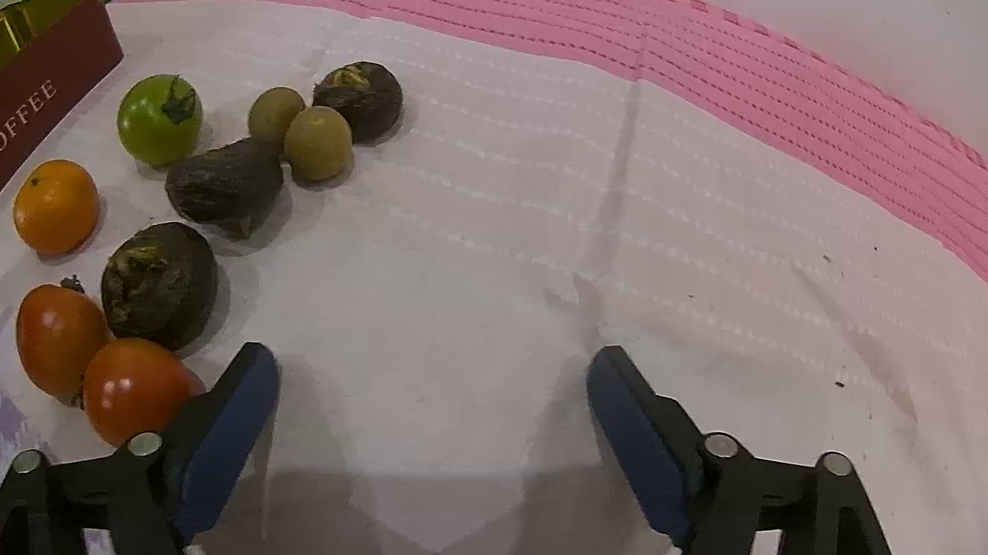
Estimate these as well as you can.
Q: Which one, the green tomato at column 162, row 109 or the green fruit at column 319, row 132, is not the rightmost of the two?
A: the green tomato
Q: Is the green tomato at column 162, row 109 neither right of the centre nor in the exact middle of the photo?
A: yes
